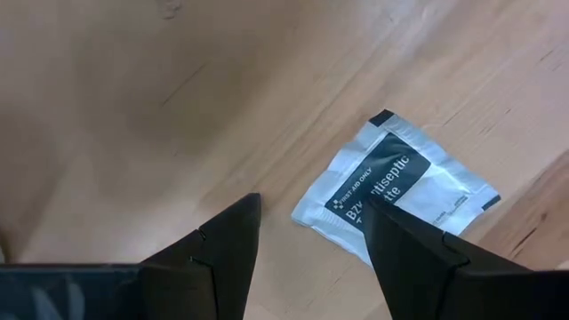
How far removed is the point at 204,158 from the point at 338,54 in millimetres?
48

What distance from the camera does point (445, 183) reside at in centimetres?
8.9

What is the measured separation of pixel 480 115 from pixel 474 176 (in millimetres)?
19

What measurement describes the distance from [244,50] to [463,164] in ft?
0.242

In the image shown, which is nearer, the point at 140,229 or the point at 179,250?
the point at 179,250

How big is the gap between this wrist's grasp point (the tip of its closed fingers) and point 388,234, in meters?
0.033

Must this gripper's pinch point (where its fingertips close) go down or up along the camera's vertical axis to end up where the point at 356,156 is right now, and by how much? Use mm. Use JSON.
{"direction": "up", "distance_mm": 21}

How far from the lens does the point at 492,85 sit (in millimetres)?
81

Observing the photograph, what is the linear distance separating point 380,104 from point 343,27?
0.077 ft

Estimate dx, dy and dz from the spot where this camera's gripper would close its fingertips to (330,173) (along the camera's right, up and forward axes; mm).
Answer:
(3, 16, -22)

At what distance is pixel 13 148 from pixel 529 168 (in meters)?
0.156

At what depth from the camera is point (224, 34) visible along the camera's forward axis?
0.074 m

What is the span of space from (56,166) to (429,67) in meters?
0.111

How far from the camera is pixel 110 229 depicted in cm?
9.2

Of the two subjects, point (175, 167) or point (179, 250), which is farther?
point (175, 167)

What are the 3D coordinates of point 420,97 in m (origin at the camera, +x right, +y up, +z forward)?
(0.038, 0.019, 0.082)

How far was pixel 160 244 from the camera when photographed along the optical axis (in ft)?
0.310

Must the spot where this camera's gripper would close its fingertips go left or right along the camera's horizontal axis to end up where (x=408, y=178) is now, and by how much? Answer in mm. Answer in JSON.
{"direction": "right", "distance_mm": 28}

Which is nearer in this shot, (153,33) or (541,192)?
(153,33)

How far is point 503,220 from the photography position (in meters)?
0.096

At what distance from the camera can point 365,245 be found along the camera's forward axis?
9.8 centimetres

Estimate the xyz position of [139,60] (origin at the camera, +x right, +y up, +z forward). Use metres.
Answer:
(-0.039, 0.027, 0.075)

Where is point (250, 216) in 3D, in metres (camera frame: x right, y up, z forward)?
(-0.011, -0.016, 0.087)

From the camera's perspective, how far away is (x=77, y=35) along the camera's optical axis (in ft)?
0.238

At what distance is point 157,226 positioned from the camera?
0.092m
